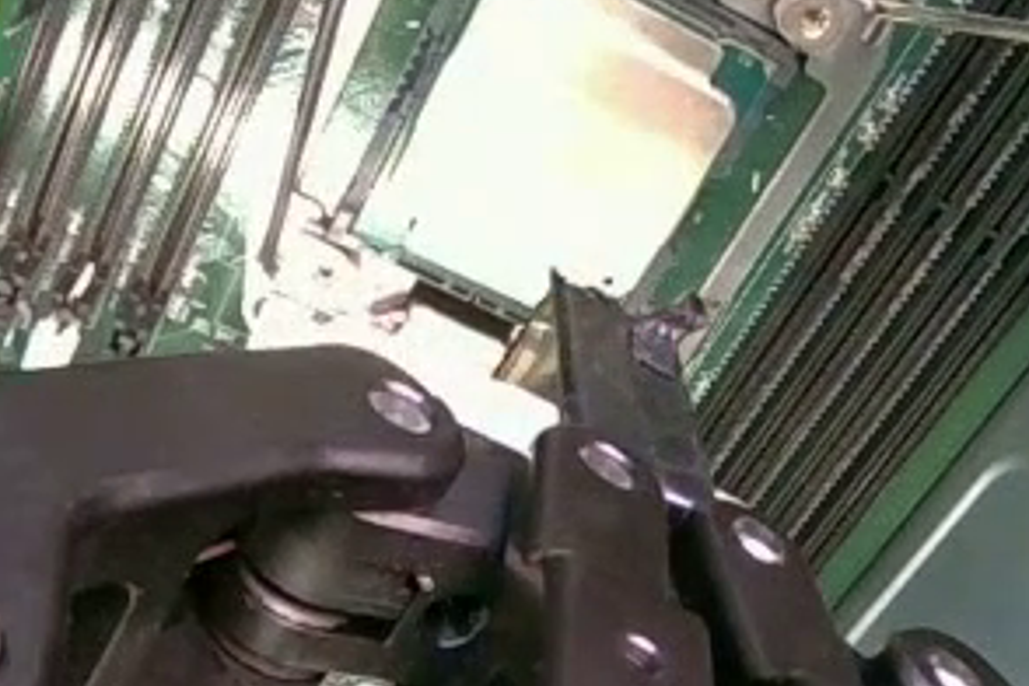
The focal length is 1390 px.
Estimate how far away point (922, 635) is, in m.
0.124
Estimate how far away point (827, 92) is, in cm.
21.0
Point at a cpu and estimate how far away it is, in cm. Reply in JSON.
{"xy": [558, 117], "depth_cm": 20.4}
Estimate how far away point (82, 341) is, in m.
0.217
